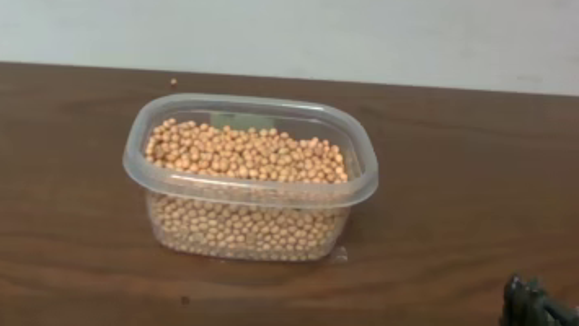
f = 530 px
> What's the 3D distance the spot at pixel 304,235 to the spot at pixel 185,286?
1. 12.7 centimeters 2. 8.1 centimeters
2
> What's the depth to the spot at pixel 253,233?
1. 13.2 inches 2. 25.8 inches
1
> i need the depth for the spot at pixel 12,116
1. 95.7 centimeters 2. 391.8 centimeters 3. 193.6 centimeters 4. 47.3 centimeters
4
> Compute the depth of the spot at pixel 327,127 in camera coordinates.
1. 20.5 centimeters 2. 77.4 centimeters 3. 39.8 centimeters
3
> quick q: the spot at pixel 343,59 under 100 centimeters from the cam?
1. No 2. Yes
2
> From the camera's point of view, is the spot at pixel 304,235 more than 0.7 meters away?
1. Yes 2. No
2
